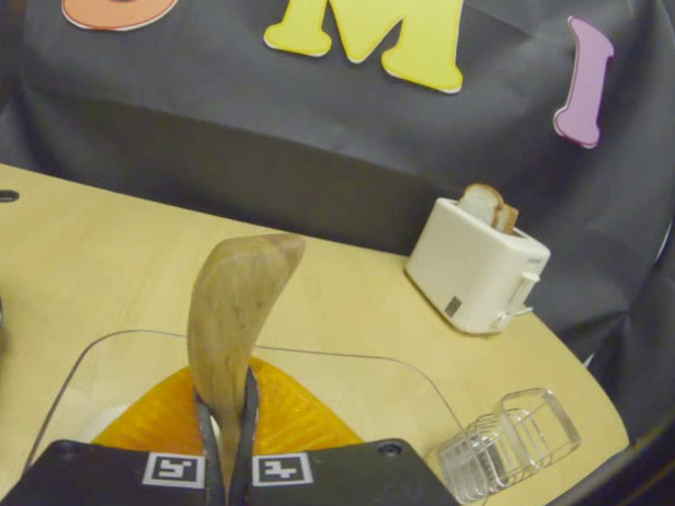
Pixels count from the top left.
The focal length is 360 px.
Operator: What distance is the spoon @ <233, 318> from the camera at in cm? Answer in JSON.
Robot: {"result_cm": 10.0}
Operator: Calculate the distance from point <42, 324> to the toaster @ <475, 264>. (in cm) Answer in JSON.
Robot: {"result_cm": 52.3}
Operator: does the camera sit more than 5.2cm from point <243, 420>
Answer in JSON.
Robot: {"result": true}
Operator: how far away is the toaster @ <475, 264> from the camera in this shot
(in cm) Answer in JSON.
Robot: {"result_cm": 48.3}
Operator: What's the difference between how far point <278, 106> is and how far point <516, 295> is from the camera in cm? Answer in JSON.
Robot: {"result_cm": 7.5}
Operator: I need to know which is nearer the camera, point <168, 8> or point <42, 324>. Answer in JSON.
Robot: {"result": "point <42, 324>"}
